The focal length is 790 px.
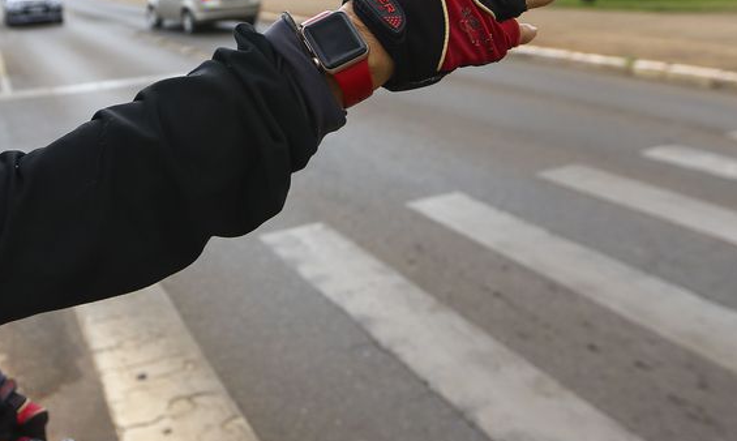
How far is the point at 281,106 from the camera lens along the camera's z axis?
1.06m

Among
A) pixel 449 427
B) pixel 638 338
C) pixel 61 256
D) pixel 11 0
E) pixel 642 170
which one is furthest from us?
pixel 11 0

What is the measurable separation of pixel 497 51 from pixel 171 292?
12.2 feet

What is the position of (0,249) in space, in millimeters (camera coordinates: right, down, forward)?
(-447, 36, 916)

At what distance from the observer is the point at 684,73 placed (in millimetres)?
10736

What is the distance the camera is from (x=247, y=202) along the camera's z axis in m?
1.06

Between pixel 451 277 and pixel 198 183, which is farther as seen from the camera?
pixel 451 277

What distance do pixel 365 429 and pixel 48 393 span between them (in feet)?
5.00

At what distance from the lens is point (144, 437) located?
3.23m

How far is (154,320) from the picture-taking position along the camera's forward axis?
433 cm

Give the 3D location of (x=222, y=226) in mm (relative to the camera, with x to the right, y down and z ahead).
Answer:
(-200, 8, 1056)

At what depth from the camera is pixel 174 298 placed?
462 centimetres

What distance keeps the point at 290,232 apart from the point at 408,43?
4375 mm

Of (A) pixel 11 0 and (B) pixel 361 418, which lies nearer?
(B) pixel 361 418

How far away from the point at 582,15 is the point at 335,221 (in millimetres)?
14001

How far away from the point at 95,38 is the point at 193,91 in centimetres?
1978

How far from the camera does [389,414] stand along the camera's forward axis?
3390mm

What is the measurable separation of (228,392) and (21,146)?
5.60 meters

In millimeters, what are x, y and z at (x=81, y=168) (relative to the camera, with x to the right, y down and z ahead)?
(-365, -65, 966)

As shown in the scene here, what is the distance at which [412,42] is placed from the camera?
1.21 metres

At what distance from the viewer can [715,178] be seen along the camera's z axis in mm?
6463

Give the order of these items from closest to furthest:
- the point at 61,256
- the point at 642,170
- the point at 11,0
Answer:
the point at 61,256, the point at 642,170, the point at 11,0

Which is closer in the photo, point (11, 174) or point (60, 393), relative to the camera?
point (11, 174)
